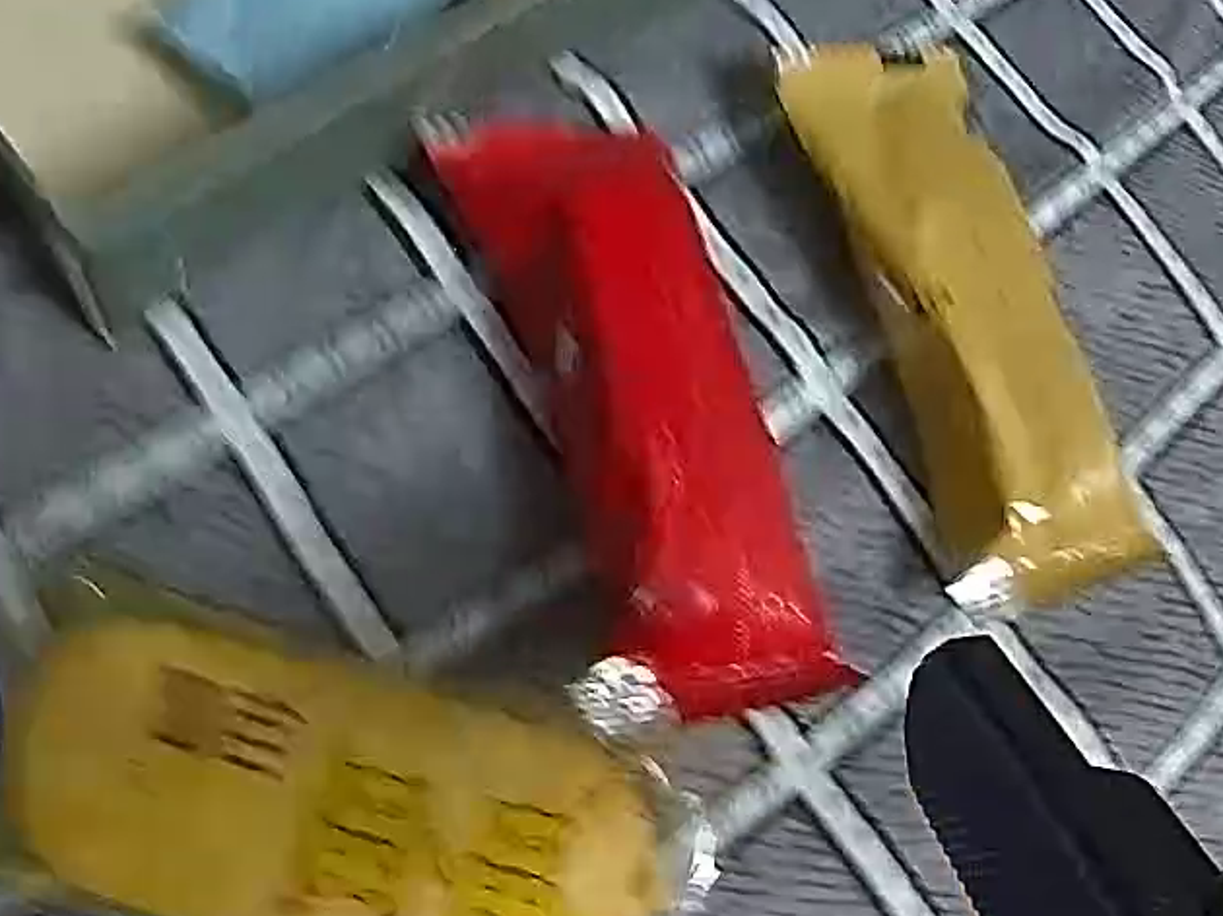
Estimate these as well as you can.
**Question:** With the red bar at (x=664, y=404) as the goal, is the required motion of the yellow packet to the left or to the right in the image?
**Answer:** right

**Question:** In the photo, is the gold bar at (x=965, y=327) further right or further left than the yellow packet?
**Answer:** right

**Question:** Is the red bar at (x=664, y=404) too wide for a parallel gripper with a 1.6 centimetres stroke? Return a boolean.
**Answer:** true

